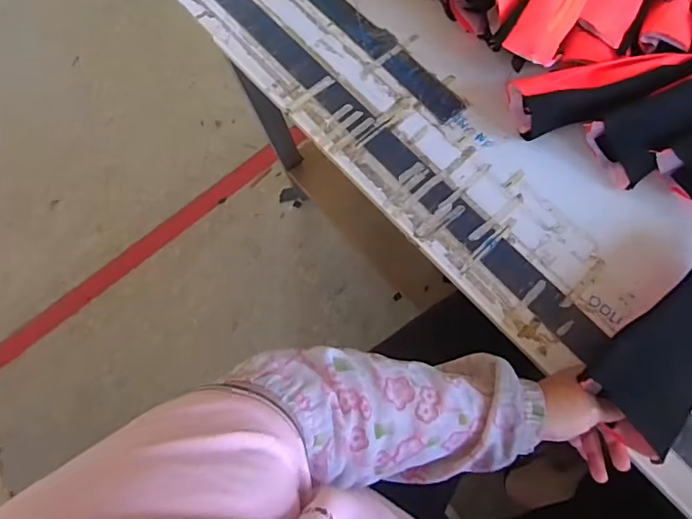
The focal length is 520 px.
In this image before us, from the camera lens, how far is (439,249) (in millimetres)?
571

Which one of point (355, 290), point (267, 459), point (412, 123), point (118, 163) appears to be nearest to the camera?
point (267, 459)

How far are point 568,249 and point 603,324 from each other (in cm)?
8.8

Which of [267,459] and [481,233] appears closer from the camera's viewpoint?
[267,459]

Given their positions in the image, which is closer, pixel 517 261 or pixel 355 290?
pixel 517 261

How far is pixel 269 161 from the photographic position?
1.439 metres

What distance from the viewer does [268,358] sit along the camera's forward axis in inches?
15.79

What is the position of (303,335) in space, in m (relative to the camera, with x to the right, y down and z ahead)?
(-0.090, 0.175, 1.328)

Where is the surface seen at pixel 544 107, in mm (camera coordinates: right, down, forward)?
(223, -170, 537)

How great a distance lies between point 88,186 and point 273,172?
498mm

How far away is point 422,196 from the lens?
59.1cm

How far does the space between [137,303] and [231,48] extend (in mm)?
867

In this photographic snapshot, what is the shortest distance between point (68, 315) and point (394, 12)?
3.624 feet

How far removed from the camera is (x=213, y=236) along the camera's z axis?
4.651ft

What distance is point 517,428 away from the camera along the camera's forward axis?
1.433 feet

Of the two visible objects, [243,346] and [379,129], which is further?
[243,346]

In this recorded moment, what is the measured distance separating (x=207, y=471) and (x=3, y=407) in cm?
130.1

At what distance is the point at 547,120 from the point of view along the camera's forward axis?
0.543m

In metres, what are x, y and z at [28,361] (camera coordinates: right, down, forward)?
(-0.705, 0.218, 1.361)

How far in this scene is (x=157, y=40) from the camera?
160.3 centimetres

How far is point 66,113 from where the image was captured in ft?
5.276

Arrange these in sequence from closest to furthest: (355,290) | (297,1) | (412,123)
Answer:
(412,123), (297,1), (355,290)

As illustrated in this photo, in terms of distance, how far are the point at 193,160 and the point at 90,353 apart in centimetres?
53.3
